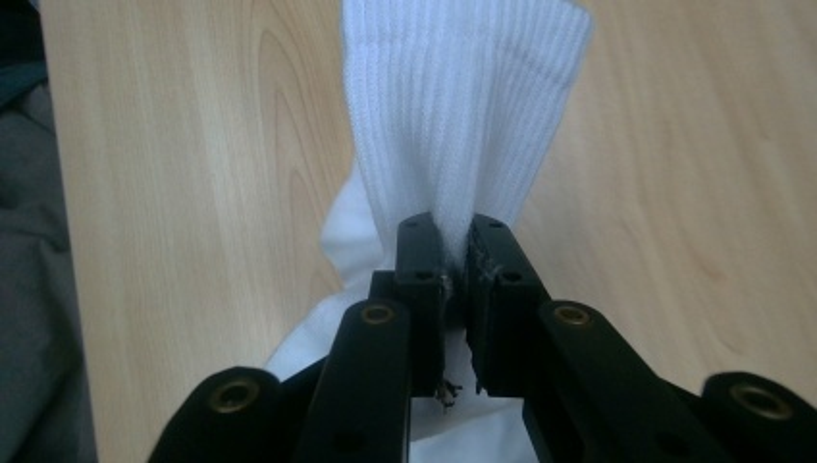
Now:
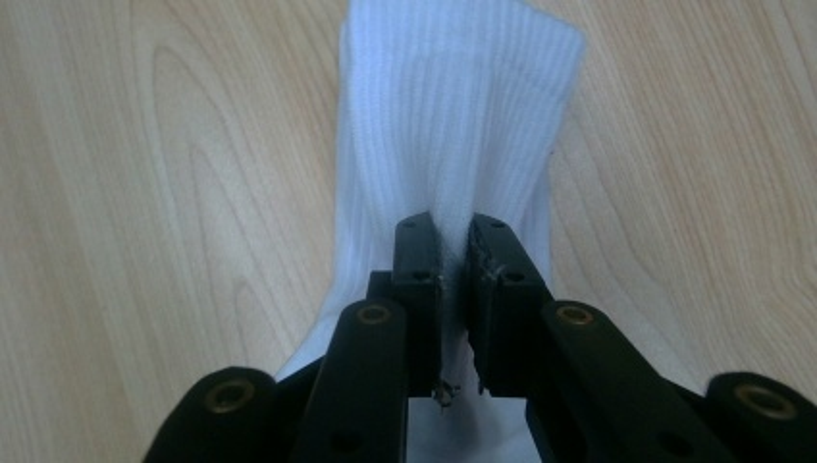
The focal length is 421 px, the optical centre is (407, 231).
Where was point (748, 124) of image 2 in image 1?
[601, 126]
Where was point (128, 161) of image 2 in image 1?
[238, 94]
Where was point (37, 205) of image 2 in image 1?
[181, 111]
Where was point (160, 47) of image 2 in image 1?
[266, 32]
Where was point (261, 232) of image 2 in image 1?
[311, 145]
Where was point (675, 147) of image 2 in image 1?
[558, 133]
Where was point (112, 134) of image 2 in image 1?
[231, 77]
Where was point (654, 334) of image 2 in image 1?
[530, 235]
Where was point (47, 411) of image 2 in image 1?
[171, 229]
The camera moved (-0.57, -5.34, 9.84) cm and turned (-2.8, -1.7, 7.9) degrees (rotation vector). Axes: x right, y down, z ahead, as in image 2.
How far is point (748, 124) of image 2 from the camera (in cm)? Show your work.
In image 1: (601, 126)
Lens distortion: small
Corrected for the turn = (601, 126) rotated by (2.8, 1.7, -7.9) degrees = (601, 75)
Parallax in x = 601 − 748 = -147 px
Pixels from centre = 601 − 407 = 194 px
Depth = (focal length × move right − pixels from centre × move ahead) ÷ parallax = (421 × (-0.57) − 194 × 9.84) ÷ (-147) = (-239.97 − 1908.96) ÷ (-147) = -2148.93 ÷ (-147) = 14.6 cm
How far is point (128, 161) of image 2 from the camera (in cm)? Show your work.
In image 1: (238, 94)
Lens distortion: small
Corrected for the turn = (238, 94) rotated by (2.8, 1.7, -7.9) degrees = (231, 97)
Parallax in x = 231 − 128 = 103 px
Pixels from centre = 231 − 407 = -176 px
Depth = (focal length × move right − pixels from centre × move ahead) ÷ parallax = (421 × (-0.57) − (-176) × 9.84) ÷ 103 = (-239.97 − (-1731.84)) ÷ 103 = 1491.87 ÷ 103 = 14.5 cm
